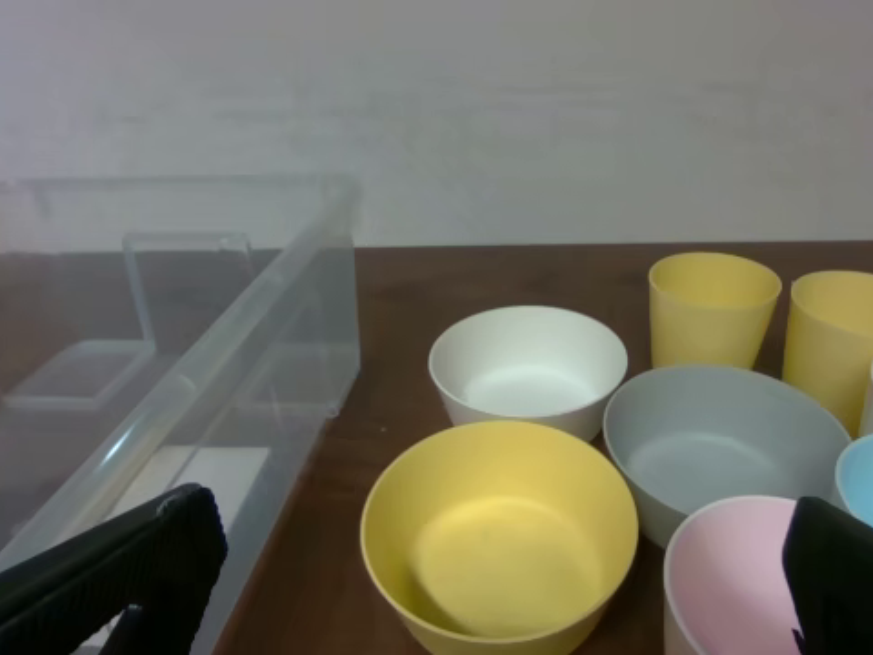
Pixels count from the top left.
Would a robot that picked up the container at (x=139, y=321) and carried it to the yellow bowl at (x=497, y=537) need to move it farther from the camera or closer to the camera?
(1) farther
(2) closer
2
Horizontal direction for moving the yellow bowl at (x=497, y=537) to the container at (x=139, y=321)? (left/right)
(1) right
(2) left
2
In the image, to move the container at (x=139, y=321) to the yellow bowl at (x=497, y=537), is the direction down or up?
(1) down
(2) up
1
